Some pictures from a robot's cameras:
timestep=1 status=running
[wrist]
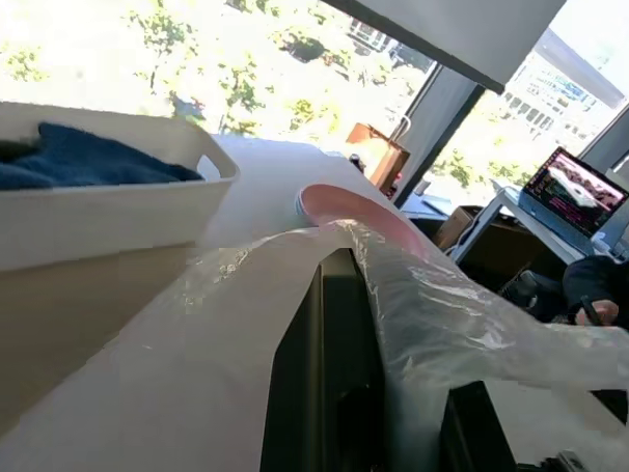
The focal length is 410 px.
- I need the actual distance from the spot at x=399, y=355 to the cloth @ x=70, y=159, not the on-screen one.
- 38.6cm.
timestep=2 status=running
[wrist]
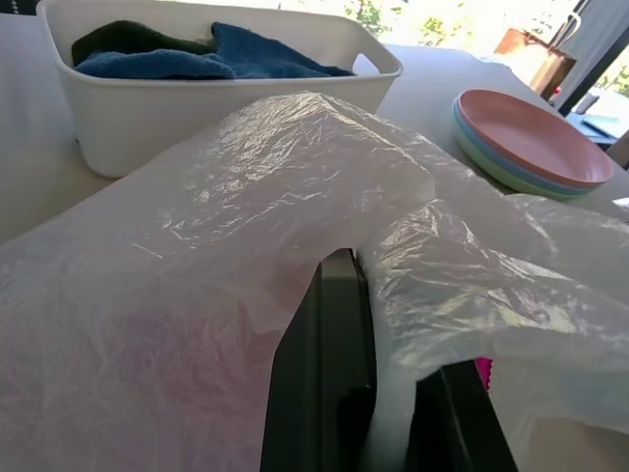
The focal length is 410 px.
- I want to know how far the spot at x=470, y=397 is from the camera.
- 6.0cm.
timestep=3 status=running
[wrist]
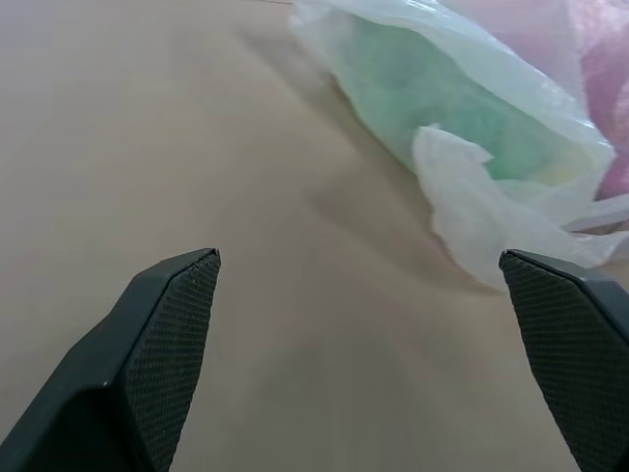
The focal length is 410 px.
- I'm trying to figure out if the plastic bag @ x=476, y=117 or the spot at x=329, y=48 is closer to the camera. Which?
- The plastic bag @ x=476, y=117.
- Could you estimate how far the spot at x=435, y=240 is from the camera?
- 19.4cm.
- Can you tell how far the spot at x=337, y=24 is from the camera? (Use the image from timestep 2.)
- 44.0cm.
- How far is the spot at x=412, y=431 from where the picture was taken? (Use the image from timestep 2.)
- 6.2cm.
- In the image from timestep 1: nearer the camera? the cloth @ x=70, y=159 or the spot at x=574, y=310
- The cloth @ x=70, y=159.
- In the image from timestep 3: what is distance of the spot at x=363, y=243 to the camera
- 17.6cm.
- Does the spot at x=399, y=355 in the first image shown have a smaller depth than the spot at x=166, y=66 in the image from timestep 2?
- Yes.
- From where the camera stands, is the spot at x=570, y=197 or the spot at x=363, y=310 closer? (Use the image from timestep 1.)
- The spot at x=363, y=310.
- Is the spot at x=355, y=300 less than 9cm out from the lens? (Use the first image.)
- Yes.
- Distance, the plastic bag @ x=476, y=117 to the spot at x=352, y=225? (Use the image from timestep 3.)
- 7.8cm.
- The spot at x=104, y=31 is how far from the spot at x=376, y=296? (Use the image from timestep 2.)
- 35.5cm.
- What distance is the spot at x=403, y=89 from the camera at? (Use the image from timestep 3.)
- 20.9cm.
